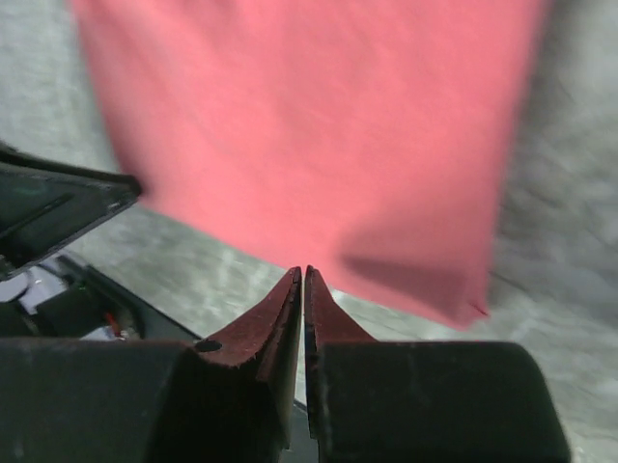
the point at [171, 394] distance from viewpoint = 1.2 inches
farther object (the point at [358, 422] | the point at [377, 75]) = The point at [377, 75]
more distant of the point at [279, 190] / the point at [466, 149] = The point at [279, 190]
